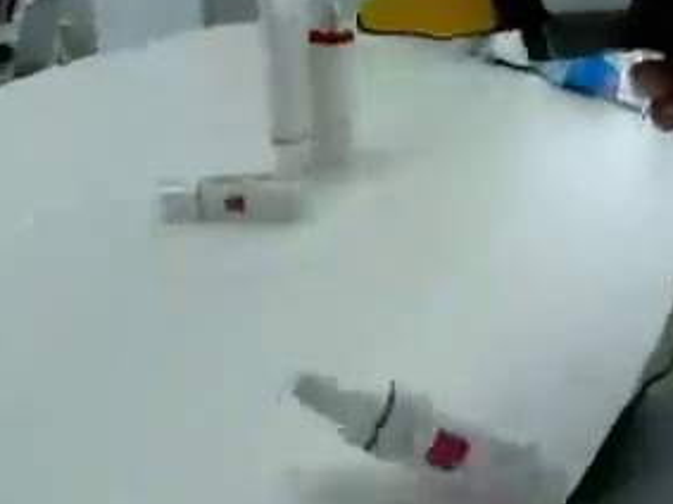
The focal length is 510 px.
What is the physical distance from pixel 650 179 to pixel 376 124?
0.34m

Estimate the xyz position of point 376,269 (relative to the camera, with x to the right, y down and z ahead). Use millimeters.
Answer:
(27, 12, 342)

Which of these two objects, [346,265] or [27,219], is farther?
[27,219]

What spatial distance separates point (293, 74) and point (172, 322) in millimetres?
226

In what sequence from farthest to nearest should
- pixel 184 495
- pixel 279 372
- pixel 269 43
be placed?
pixel 269 43, pixel 279 372, pixel 184 495

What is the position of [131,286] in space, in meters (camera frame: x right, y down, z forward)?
(-0.137, 0.021, 0.319)

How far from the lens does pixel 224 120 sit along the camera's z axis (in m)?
0.59

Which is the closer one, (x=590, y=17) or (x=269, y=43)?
(x=590, y=17)

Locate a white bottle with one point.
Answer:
(417,438)

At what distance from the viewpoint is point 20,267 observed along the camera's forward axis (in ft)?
1.09

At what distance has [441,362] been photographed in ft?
0.90

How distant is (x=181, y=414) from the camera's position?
0.771 ft

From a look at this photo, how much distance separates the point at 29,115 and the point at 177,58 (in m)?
0.33

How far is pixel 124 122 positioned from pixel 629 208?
23.22 inches

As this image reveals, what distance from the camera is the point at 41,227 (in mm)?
383

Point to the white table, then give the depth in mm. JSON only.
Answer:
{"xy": [63, 315], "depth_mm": 292}

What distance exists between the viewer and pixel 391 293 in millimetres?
322

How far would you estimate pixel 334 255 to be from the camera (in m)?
0.35

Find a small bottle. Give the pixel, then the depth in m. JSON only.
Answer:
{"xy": [224, 196], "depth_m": 0.376}

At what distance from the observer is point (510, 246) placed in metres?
0.38
